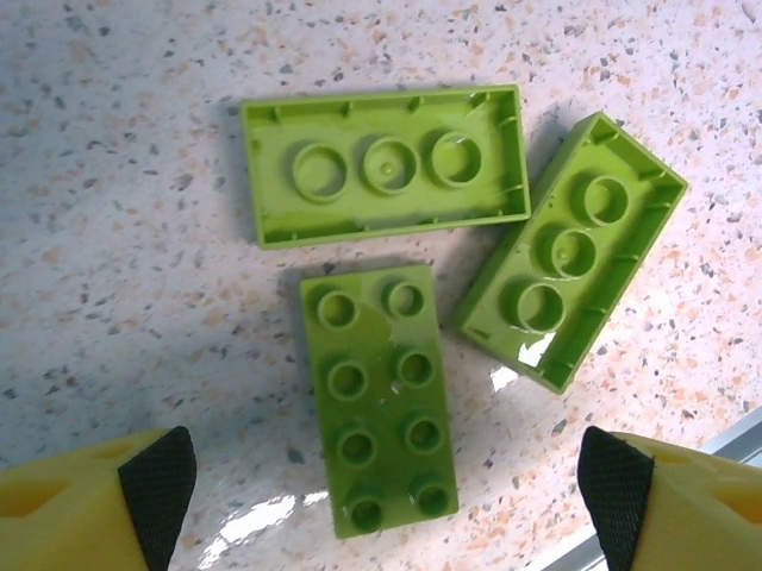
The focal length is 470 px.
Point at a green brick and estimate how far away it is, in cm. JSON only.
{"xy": [372, 326], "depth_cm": 11.0}
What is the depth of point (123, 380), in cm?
10.9
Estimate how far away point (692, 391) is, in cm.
13.7
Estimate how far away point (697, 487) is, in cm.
6.8
